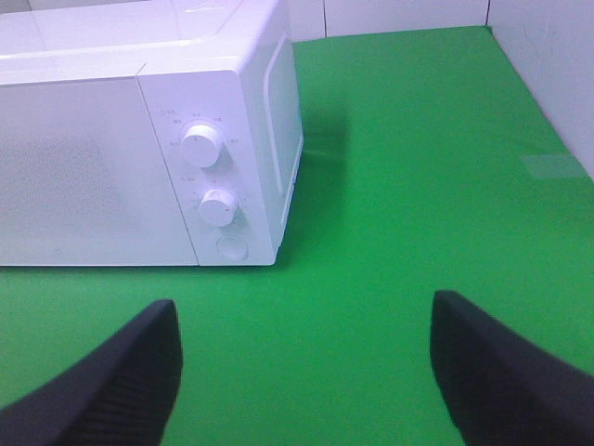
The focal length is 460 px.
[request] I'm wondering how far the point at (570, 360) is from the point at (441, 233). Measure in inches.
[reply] Approx. 7.6 in.
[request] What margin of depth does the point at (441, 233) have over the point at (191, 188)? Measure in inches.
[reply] Approx. 3.8 in.
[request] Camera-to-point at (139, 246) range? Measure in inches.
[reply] Approx. 21.2 in.
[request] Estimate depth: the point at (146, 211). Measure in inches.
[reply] Approx. 19.9 in.
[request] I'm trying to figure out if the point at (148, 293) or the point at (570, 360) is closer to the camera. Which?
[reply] The point at (570, 360).
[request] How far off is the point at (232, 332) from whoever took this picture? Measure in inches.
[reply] Approx. 18.9 in.
